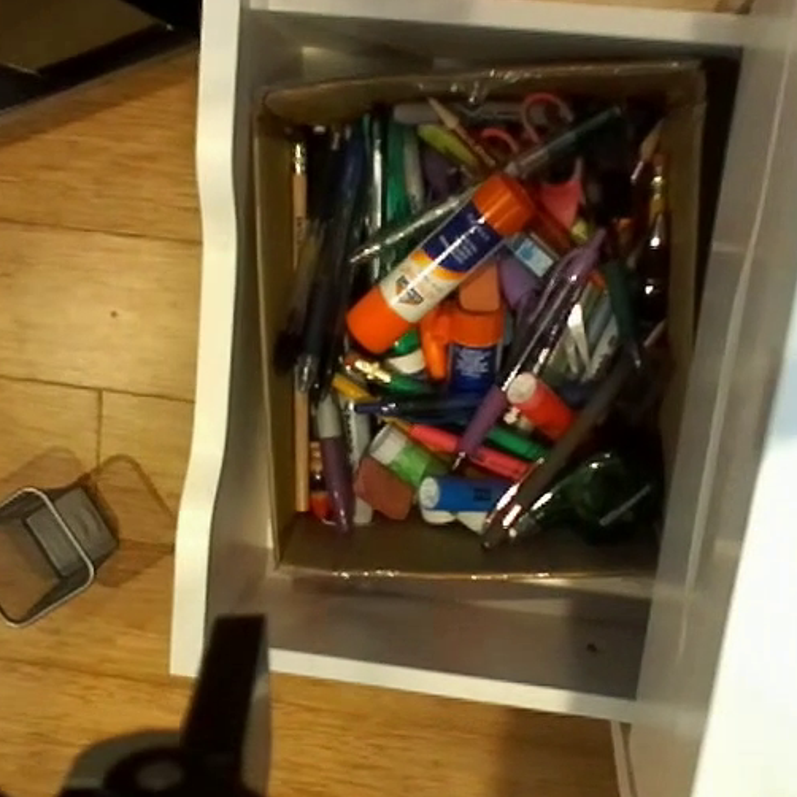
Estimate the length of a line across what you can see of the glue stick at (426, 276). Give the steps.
Real span ≈ 11.4 cm
Opposite edges: (358, 342), (522, 186)
Apparent span = √((522 − 358)² + (342 − 186)²) = 226 px
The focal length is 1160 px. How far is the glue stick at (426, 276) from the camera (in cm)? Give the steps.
Depth = focal length × real span ÷ apparent span = 1160 × 11.4 ÷ 226 = 58.5 cm
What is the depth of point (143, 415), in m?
1.077
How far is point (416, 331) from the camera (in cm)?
62.5
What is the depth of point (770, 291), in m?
0.275
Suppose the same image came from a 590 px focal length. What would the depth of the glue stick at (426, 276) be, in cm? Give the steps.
Depth = focal length × real span ÷ apparent span = 590 × 11.4 ÷ 226 = 29.8 cm
